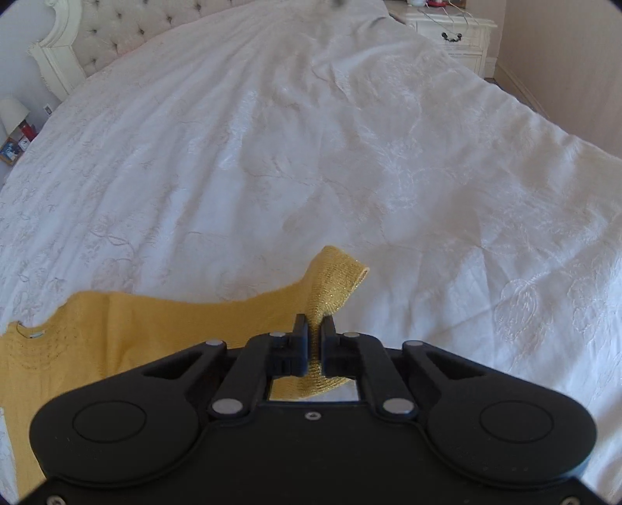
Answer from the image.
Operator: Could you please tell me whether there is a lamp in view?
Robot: Yes, there is a lamp at the left edge.
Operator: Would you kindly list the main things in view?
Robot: Bed, headboard, yellow knit garment, black gripper, lamp, white nightstand
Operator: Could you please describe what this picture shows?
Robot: A black gripper is holding the sleeve of a mustard-yellow knit garment over a bed with a white cover.
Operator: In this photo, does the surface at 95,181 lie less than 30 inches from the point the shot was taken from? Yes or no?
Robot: Yes
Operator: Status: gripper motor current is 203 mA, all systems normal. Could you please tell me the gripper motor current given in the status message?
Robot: The gripper motor current is 203 mA.
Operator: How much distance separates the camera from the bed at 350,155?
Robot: Roughly 14.2 inches
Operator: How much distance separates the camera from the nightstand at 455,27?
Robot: Roughly 34.8 inches
